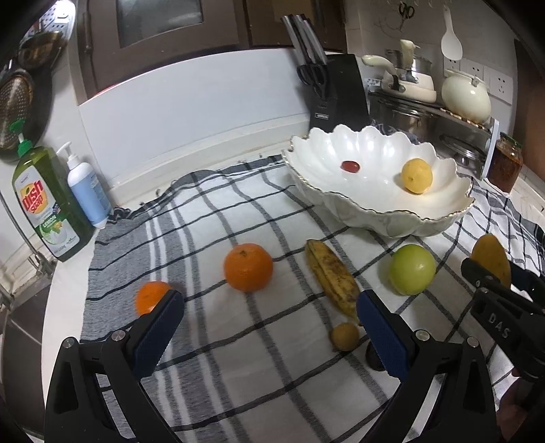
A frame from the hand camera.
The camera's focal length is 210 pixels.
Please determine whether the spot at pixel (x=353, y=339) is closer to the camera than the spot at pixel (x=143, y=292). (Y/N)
Y

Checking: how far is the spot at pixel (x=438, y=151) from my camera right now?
17.2 in

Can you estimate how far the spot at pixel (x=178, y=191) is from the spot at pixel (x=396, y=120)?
22.5 in

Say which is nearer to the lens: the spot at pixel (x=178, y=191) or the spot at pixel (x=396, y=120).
the spot at pixel (x=178, y=191)

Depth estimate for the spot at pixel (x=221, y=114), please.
15.9 in

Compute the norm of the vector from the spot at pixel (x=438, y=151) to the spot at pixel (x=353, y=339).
24.4 in

